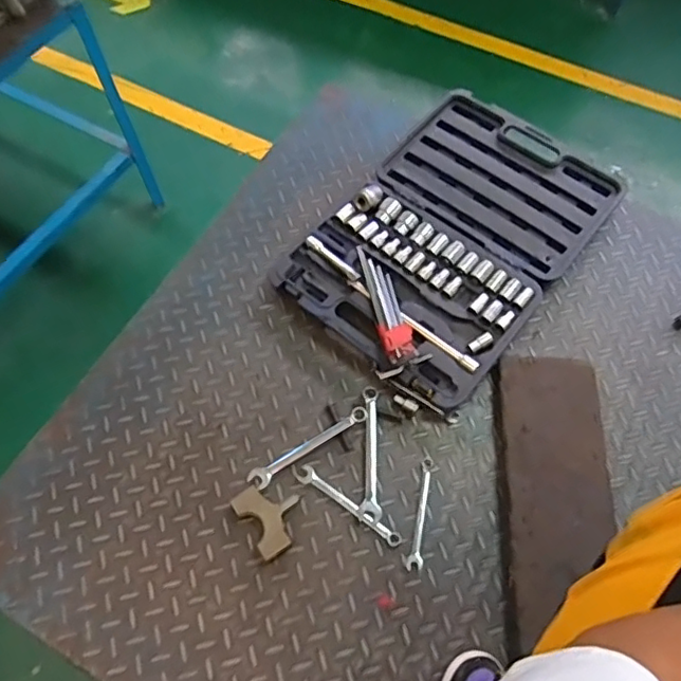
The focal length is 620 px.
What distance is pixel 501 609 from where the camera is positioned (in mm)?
797

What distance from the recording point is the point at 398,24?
253.2 centimetres

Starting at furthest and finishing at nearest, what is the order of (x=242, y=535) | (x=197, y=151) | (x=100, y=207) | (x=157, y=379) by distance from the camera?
(x=197, y=151) > (x=100, y=207) > (x=157, y=379) > (x=242, y=535)

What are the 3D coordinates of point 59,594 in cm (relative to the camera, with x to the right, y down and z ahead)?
(-36.6, 33.2, 80.4)

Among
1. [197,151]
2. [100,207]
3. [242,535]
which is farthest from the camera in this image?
[197,151]

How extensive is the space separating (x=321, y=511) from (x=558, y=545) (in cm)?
32.0

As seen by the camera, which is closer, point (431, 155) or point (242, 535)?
point (242, 535)

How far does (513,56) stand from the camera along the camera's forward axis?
2455 mm

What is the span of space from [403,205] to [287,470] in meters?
0.491

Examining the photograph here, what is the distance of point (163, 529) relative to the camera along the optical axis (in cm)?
84.9

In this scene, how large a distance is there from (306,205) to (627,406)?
63.5 centimetres

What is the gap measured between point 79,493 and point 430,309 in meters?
0.585

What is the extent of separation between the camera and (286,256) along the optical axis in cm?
102.2

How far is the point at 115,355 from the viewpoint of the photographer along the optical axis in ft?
3.191

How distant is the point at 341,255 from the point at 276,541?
1.512 ft

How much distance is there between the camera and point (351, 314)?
100.4 cm

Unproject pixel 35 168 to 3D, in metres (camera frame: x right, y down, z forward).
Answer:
(-1.057, -0.595, 2.134)

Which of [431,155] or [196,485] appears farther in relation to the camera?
[431,155]

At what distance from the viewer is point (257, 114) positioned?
227.3 centimetres

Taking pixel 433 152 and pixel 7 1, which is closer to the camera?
pixel 433 152

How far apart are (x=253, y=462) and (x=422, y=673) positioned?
353 mm

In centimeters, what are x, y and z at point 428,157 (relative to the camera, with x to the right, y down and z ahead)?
(16.3, -33.8, 113.5)

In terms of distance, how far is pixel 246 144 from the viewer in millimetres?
2192
